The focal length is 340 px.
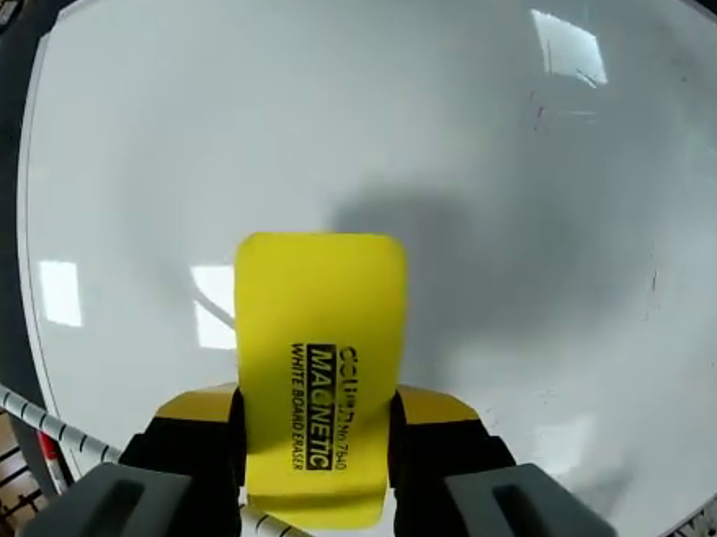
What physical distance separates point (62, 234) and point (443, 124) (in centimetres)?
24.7

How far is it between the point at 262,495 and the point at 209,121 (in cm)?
17.2

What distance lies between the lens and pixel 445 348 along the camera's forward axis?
0.17 m

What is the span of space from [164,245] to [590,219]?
23.1 cm

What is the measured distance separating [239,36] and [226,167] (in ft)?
0.25

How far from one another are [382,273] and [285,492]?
0.249ft

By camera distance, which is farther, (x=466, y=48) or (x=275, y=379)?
(x=466, y=48)

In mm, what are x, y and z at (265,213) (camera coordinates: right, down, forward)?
(-45, -27, 161)

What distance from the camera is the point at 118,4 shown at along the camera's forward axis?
147 mm

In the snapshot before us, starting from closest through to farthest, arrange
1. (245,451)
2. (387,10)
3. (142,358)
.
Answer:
(245,451) < (387,10) < (142,358)

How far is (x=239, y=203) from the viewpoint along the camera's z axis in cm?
16.1

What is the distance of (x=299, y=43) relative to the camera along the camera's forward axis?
0.15 m

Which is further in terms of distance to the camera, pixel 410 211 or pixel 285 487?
pixel 410 211

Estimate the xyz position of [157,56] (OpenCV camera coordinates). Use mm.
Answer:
(-118, -127, 152)

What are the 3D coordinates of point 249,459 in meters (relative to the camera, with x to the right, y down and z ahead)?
(-0.031, 0.059, 0.090)

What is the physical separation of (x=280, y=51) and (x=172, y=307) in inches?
5.96

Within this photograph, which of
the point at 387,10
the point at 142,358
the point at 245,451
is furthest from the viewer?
the point at 142,358

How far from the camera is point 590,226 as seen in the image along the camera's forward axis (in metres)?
0.15

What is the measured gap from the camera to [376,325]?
0.09m

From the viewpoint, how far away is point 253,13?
5.78 inches

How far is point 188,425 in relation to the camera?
7.2 centimetres

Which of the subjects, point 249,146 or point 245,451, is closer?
point 245,451

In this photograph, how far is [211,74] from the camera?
0.15 meters
